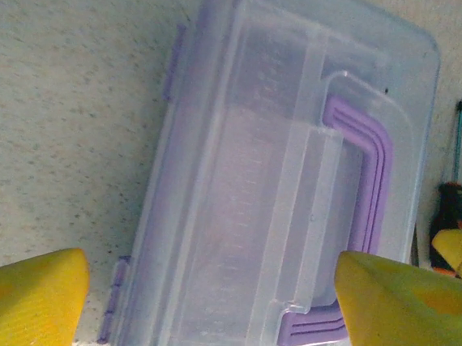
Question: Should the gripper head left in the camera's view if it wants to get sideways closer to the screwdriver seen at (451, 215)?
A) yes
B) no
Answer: B

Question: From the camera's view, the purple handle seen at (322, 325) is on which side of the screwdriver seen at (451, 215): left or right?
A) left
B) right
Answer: A

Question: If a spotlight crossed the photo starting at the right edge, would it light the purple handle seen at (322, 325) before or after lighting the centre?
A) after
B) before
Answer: B

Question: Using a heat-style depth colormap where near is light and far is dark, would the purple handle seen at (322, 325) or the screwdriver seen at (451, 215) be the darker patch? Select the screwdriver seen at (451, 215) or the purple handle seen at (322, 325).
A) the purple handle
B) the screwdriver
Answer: B

